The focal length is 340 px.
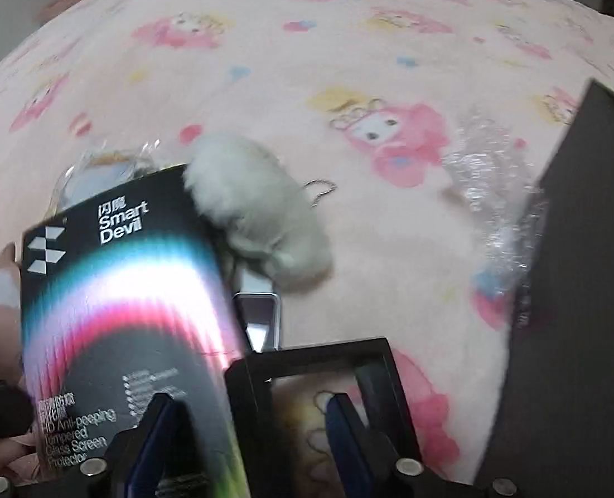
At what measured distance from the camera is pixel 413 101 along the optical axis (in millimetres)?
229

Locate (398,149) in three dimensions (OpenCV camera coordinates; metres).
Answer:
(0.058, -0.063, 0.205)

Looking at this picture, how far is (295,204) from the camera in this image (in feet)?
0.475

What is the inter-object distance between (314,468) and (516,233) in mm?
157

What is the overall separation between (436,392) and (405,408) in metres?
0.022

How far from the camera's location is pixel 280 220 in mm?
144

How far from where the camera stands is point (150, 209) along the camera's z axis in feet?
0.476

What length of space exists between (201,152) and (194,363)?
0.096 m

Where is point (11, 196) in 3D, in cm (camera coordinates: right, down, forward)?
(-22.4, -5.4, 19.4)

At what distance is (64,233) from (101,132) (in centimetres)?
11.7

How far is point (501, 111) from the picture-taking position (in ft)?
0.745

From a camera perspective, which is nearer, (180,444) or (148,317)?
(180,444)

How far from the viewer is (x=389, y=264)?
0.540 feet

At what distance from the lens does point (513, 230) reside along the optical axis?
168 mm

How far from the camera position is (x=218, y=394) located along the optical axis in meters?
0.108

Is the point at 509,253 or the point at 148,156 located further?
the point at 148,156

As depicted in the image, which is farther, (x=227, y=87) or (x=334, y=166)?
(x=227, y=87)
